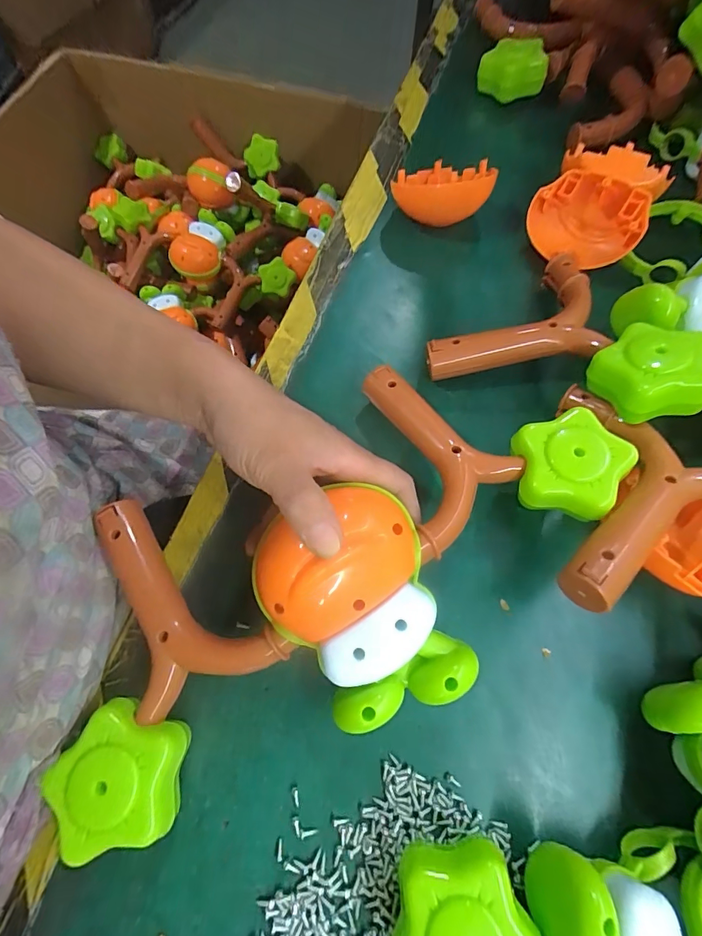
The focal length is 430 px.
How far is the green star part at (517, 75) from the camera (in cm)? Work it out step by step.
Edges: (476, 72), (547, 72)
Actual size ≈ 7.4 cm
Apparent size = 547 - 476 = 71 px
Distance from the camera = focal length × actual size / apparent size = 430 × 7.4 / 71 = 44.8 cm
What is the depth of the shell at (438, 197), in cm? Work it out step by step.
Edges: (392, 199), (498, 173)
Actual size ≈ 9.7 cm
Apparent size = √((498 - 392)² + (199 - 173)²) = 109 px
Distance from the camera = focal length × actual size / apparent size = 430 × 9.7 / 109 = 38.3 cm
